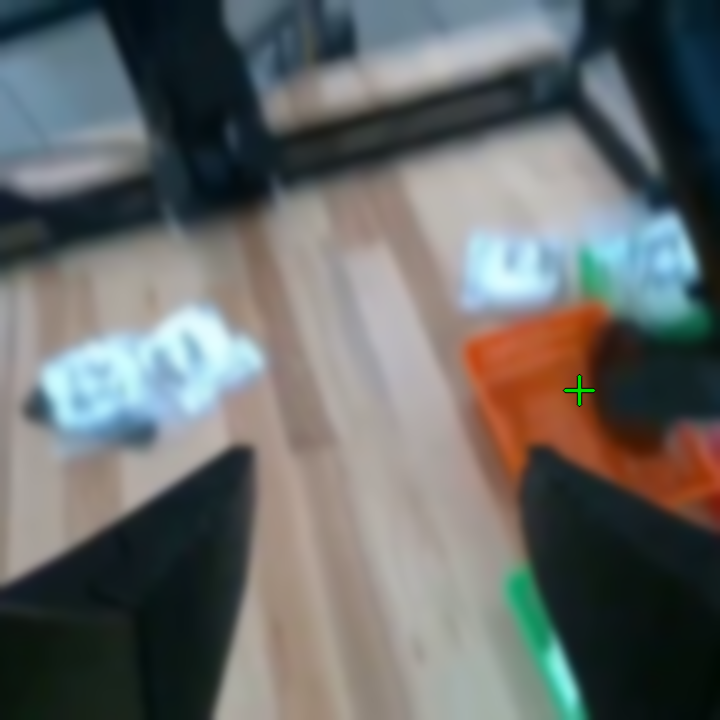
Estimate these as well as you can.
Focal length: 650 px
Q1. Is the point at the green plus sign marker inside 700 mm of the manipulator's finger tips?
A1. yes

